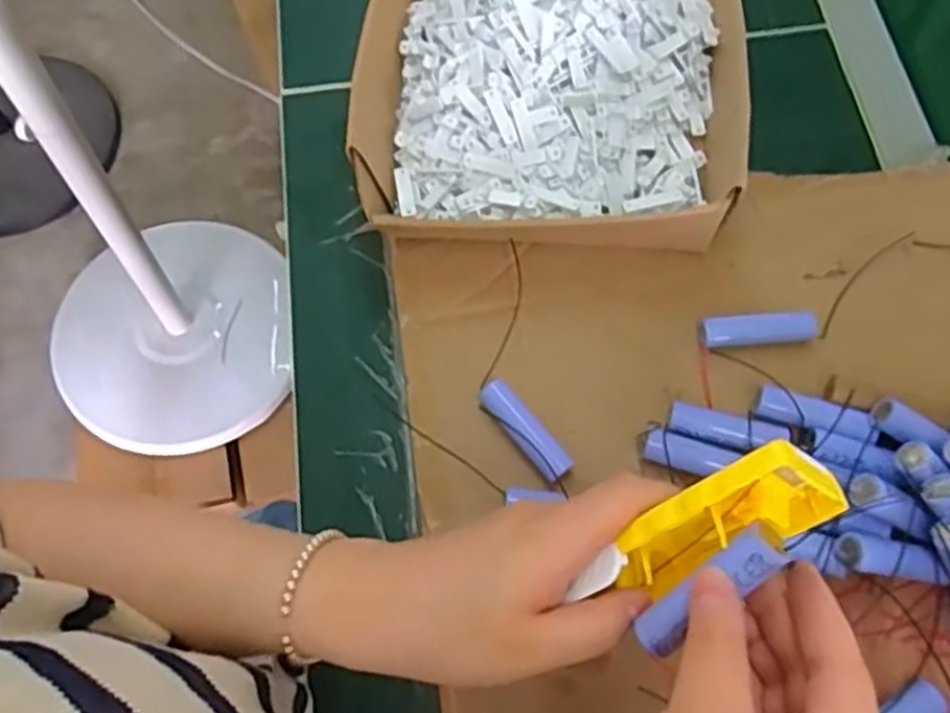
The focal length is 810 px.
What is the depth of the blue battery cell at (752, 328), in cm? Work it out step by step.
Edge pixels: (700, 335), (820, 325)
Real span ~ 7.1 cm
Span in the image = sqrt((820 - 700)**2 + (335 - 325)**2) = 120 px
Depth = focal length * real span / span in the image = 810 * 7.1 / 120 = 47.9 cm
